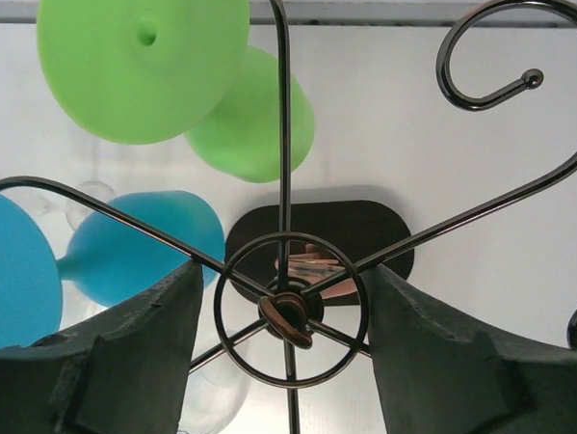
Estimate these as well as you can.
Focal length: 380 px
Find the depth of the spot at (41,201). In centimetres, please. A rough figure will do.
48 cm
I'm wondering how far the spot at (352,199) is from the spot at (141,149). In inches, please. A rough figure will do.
11 in
